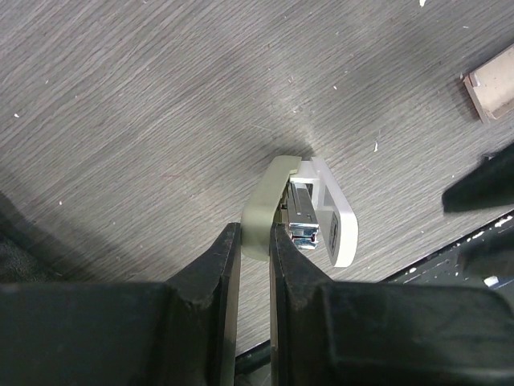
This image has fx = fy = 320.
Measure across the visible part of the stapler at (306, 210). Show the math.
Real span ≈ 5.0 cm
Endpoints: (245, 205), (354, 214)
Apparent span = √((354 − 245)² + (214 − 205)²) = 109 px
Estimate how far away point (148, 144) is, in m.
0.245
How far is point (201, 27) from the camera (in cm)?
21.9
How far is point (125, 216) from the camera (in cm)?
26.4
